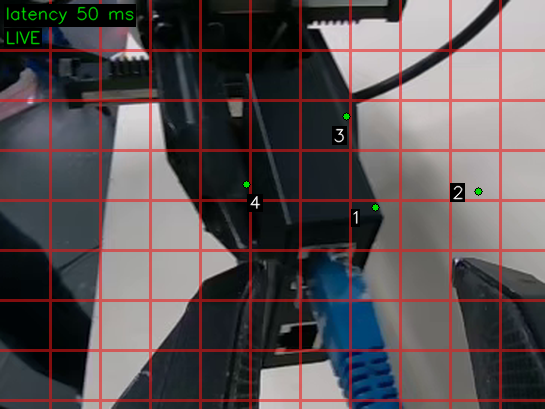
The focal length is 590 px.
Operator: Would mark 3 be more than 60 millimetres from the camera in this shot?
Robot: yes
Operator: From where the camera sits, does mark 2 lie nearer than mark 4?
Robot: no
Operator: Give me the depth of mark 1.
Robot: 119 millimetres
